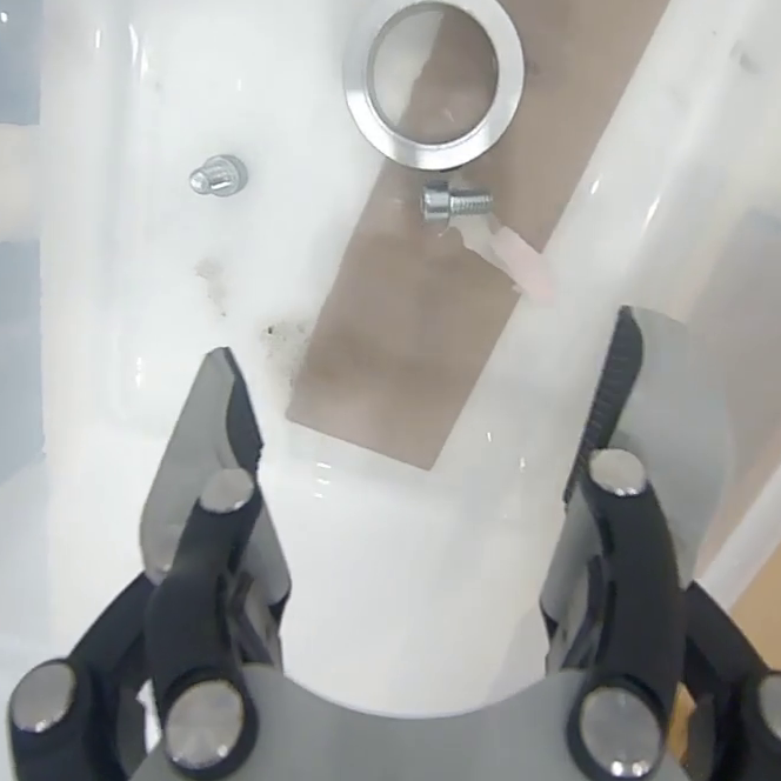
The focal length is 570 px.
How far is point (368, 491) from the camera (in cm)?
23.4
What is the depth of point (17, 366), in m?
0.210
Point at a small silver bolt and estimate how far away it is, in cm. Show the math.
Position in the image: (222, 175)
Edges: (189, 175), (247, 175)
Size in pixels = 247 - 189 = 58 px
Real size ≈ 1.8 cm
Distance from the camera = focal length × real size / size in pixels = 570 × 1.8 / 58 = 17.7 cm
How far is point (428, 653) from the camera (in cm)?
27.8
